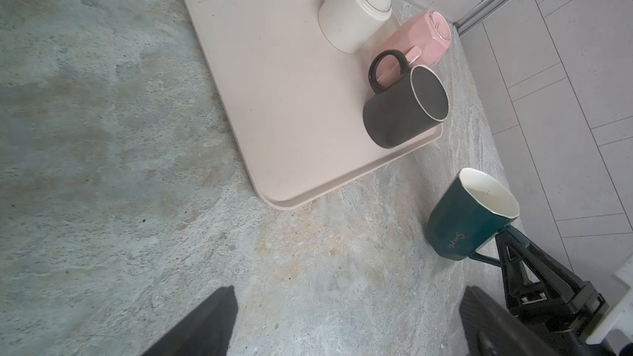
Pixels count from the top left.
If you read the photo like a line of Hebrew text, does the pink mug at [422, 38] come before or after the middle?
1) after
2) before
2
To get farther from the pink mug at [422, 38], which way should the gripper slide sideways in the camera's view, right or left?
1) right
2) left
2
